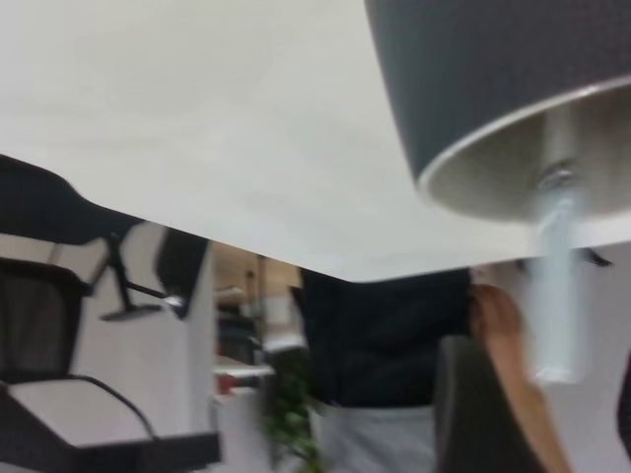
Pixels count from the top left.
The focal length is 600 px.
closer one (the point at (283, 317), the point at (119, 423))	the point at (119, 423)
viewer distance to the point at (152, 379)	2.08m
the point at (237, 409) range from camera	4.38m
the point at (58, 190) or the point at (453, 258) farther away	the point at (58, 190)
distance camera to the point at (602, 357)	1.37m
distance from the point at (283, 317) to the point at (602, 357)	3.47m
